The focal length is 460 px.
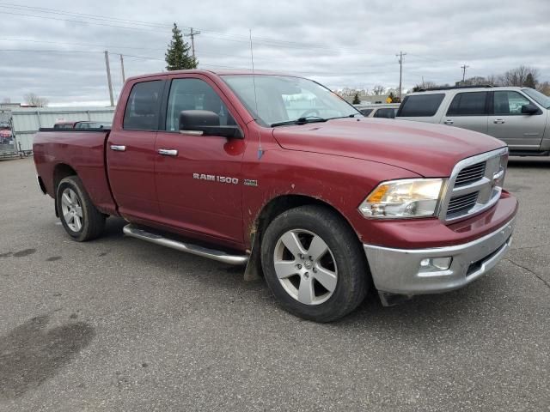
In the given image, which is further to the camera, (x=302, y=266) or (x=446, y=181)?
(x=302, y=266)

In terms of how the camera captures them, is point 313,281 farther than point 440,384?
Yes

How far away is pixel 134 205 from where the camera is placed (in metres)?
4.62

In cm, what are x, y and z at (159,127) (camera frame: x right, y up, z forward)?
(-108, 73, 427)

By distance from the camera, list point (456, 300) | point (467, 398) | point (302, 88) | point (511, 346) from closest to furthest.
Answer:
point (467, 398) → point (511, 346) → point (456, 300) → point (302, 88)

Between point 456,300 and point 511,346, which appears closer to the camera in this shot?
point 511,346

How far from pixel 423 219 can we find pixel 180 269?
8.52ft

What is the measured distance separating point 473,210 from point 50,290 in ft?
11.8

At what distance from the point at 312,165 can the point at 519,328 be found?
1.79 meters

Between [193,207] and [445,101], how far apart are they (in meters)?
9.02

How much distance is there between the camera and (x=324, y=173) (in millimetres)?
3008

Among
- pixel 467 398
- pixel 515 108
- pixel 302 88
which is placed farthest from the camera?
pixel 515 108

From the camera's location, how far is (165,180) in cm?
411

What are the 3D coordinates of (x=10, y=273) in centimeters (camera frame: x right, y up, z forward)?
(-267, -68, 462)

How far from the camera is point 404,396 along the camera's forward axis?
2.49 metres

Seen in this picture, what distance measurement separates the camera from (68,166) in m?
5.62

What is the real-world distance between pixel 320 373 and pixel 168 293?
174 centimetres

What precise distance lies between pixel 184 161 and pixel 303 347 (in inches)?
72.5

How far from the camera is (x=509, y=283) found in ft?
12.5

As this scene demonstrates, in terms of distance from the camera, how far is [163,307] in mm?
3686

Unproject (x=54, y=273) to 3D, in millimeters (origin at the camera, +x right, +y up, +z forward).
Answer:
(-2197, -672, 4570)

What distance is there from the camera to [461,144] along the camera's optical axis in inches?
122

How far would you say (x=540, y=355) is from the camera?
2.78m
